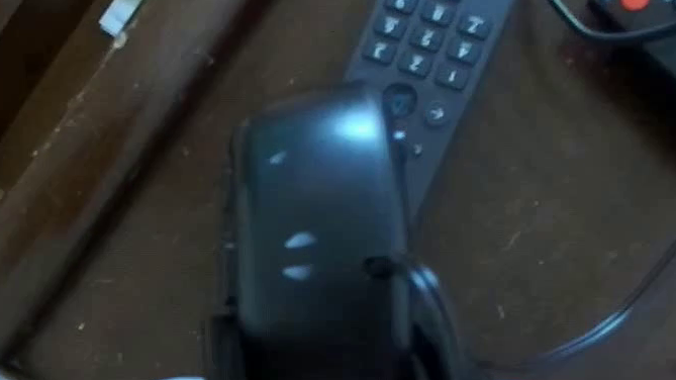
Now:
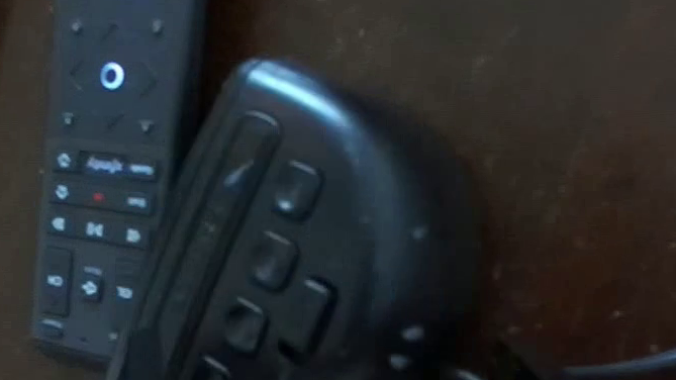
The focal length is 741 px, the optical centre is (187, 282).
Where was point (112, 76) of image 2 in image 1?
hidden
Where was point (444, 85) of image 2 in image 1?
[583, 261]
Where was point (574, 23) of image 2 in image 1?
out of view
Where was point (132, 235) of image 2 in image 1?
hidden
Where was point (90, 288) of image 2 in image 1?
hidden
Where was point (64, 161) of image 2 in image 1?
hidden
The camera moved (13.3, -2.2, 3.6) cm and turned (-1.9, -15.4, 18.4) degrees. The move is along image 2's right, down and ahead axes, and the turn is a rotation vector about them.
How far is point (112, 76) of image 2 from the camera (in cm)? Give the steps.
In image 1: hidden, so can't triangulate
Depth ~ 20.1 cm
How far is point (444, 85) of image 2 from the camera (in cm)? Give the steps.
In image 1: (583, 261)
Lens distortion: small
With the camera's turn undone = (583, 261) rotated by (1.9, 15.4, -18.4) degrees = (850, 42)
Parallax in x = 850 - 444 = 406 px
Pixels from centre = 850 - 187 = 663 px
Depth = (focal length * move right - pixels from centre * move ahead) / parallax = (741 * 13.3 - 663 * 3.6) / 406 = (9855.3 - 2386.8) / 406 = 7468.5 / 406 = 18.4 cm
